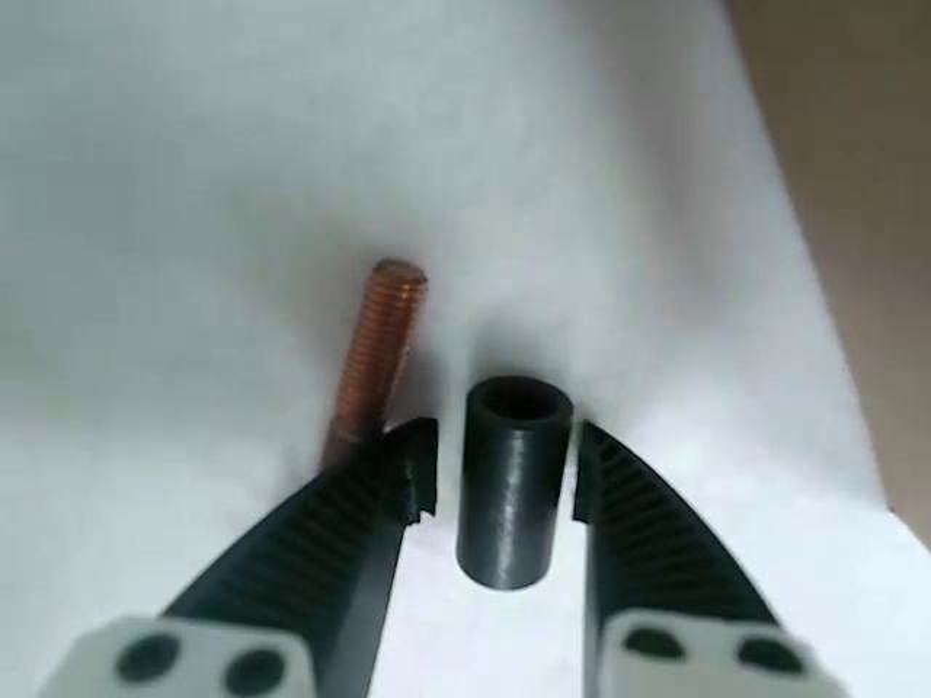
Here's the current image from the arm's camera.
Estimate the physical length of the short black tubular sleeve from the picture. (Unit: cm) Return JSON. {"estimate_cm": 4.3}
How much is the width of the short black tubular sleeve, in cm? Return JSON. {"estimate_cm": 1.9}
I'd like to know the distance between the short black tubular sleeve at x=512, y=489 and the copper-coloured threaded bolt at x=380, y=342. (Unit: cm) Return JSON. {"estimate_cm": 3.6}
